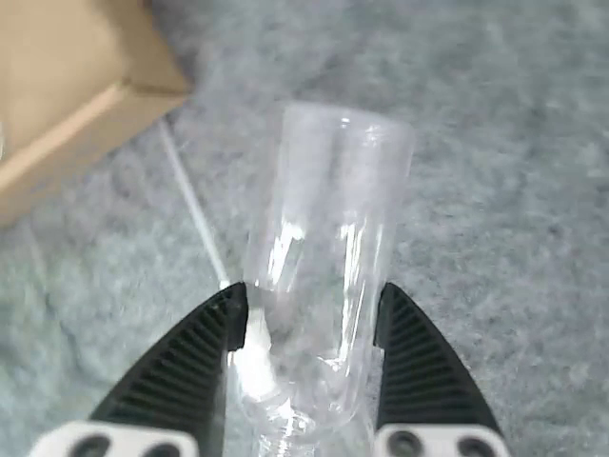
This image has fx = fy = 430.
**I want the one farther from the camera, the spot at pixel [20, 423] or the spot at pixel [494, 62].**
The spot at pixel [20, 423].

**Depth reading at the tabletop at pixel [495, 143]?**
17.0 cm.

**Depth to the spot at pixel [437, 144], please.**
17.3 cm.

